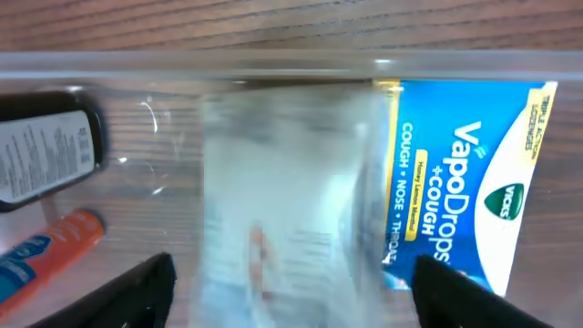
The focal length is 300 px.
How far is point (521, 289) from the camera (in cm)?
19.6
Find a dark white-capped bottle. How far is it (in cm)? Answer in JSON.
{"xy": [46, 145], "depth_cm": 14.5}
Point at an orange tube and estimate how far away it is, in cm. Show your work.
Location: (50, 246)
Endpoints: (25, 240), (54, 275)
Size in the image = sqrt((54 - 25)^2 + (275 - 240)^2) = 45 px
Physical size: about 2.5 cm
Distance = focal length * physical size / size in the image = 300 * 2.5 / 45 = 16.7 cm
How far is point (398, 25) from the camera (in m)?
0.154
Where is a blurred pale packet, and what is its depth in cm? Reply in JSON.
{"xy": [283, 182], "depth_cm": 14.0}
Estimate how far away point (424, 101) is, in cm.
12.9
